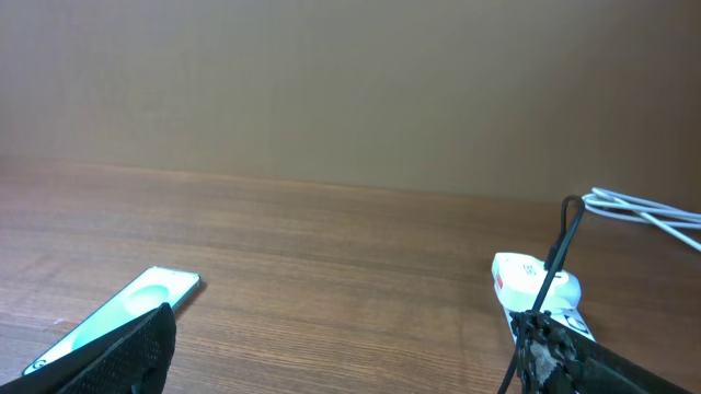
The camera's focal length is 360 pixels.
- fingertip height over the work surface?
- I'd estimate 18.8cm.
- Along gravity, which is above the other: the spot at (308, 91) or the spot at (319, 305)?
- The spot at (308, 91) is higher.
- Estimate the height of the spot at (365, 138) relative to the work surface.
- Its height is 8.9cm.
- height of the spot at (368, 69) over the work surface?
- Its height is 20.2cm.
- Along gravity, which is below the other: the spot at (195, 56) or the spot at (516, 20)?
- The spot at (195, 56) is lower.
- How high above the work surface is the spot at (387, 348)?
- It's 0.0cm up.
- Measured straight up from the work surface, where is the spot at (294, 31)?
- Its height is 25.3cm.
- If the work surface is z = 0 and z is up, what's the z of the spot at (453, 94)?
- Its height is 17.2cm.
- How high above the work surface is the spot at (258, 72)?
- It's 18.8cm up.
